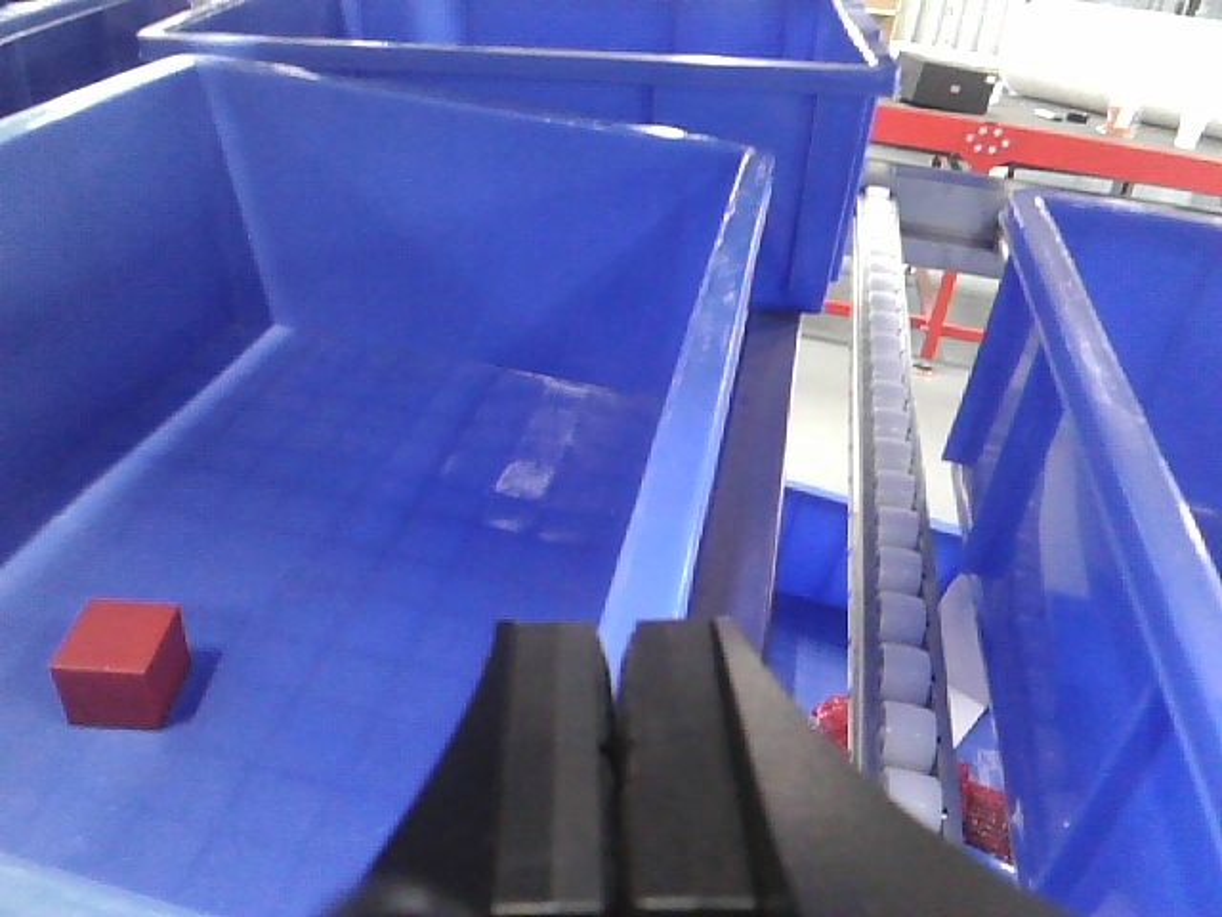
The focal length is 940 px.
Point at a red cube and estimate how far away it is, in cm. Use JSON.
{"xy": [121, 663], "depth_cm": 35.8}
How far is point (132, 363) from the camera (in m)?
0.52
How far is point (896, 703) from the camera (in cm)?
43.1
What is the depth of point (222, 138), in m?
0.56
